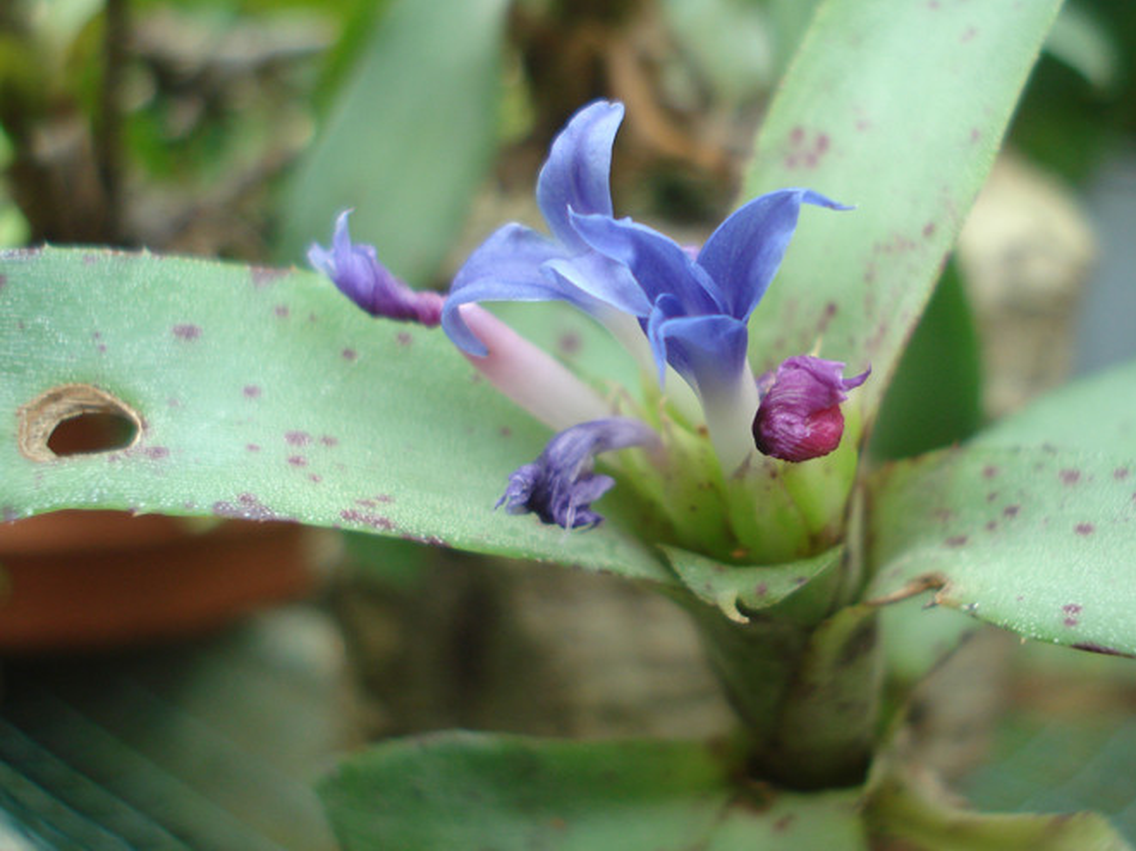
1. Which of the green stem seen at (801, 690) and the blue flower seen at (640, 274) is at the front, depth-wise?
The blue flower
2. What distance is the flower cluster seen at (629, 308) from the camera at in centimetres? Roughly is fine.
13 cm
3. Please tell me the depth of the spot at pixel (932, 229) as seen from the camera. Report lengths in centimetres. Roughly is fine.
16 cm
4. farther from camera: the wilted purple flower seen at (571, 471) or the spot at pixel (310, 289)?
The spot at pixel (310, 289)
